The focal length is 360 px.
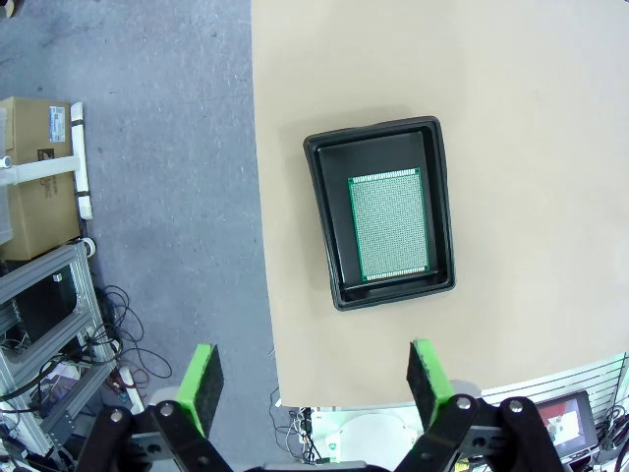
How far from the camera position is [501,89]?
0.341 m

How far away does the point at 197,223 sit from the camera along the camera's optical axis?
1.315 m

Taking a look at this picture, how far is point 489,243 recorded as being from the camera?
15.43 inches

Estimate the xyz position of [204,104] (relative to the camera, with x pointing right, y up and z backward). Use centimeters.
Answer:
(-40.2, 49.6, -118.8)

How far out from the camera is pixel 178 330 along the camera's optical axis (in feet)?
4.769

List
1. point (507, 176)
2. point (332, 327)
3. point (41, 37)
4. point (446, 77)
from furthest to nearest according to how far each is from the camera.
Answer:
point (41, 37)
point (332, 327)
point (507, 176)
point (446, 77)

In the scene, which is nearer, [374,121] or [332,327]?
[374,121]

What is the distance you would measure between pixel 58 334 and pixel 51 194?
542 millimetres

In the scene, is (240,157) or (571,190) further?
(240,157)

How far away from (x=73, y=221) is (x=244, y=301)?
82.1cm

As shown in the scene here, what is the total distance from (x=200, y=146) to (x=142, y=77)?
1.247ft

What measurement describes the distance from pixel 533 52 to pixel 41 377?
1.741m

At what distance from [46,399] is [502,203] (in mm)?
1727

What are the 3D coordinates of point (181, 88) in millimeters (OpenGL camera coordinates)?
(-497, 567, -1169)

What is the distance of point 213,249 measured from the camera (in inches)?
52.87

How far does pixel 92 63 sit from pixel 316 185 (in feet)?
4.556

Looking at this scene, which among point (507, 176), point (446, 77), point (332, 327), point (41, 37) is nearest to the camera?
point (446, 77)

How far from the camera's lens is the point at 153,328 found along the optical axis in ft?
4.779

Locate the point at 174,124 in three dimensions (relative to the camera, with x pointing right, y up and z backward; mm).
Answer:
(-527, 435, -1209)

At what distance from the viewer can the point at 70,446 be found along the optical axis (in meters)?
1.374

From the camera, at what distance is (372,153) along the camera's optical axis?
36.3 centimetres

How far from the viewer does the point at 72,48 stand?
1.105 meters
